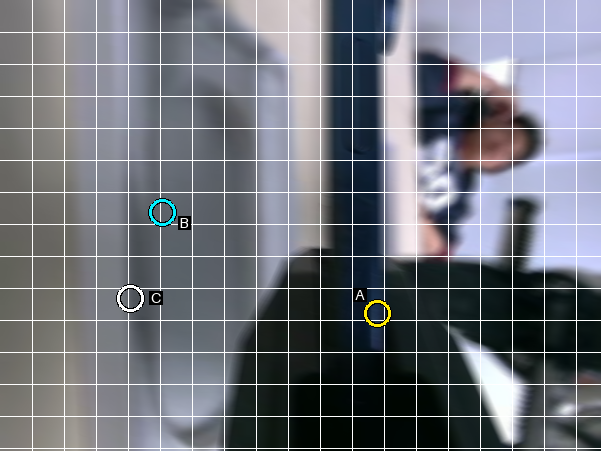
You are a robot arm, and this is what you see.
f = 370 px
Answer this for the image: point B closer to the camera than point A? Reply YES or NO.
NO.
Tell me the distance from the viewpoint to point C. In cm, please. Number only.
11.5
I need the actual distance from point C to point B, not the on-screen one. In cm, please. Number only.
3.1
